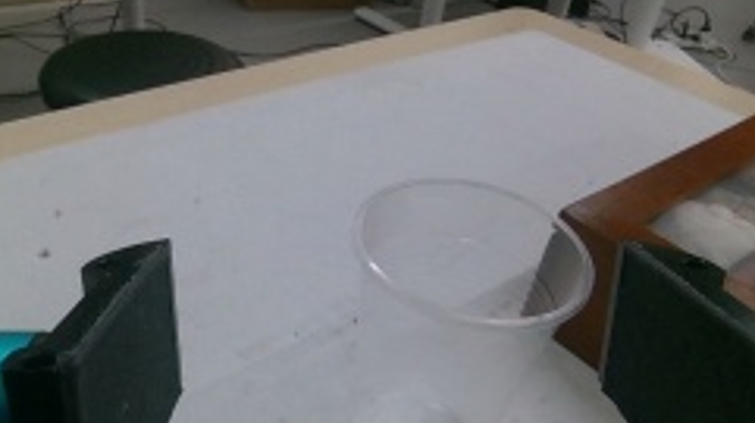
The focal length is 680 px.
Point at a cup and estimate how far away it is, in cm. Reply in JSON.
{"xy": [471, 261], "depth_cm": 23.4}
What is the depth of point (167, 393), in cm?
10.4
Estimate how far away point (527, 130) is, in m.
0.478
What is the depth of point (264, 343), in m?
0.291
